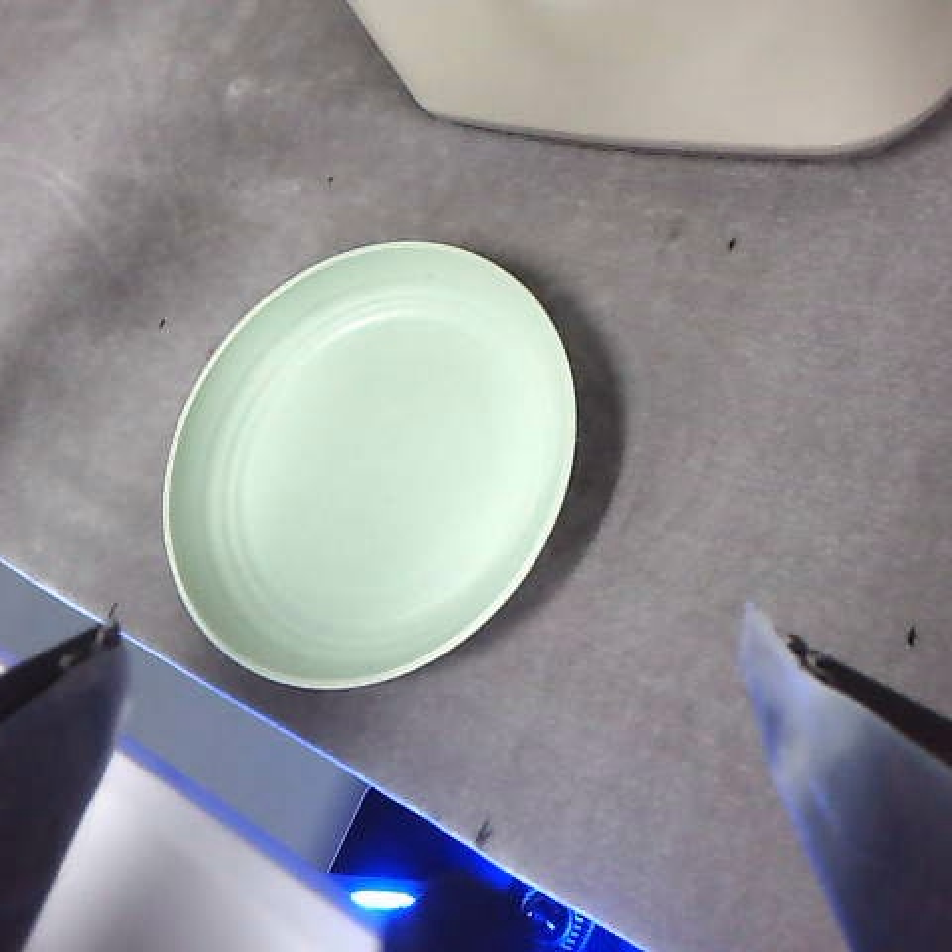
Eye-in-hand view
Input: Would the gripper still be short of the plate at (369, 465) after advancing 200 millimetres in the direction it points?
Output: Yes
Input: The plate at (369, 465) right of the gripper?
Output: No
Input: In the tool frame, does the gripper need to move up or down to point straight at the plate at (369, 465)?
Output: Down
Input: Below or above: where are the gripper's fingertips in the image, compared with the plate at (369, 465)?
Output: Below
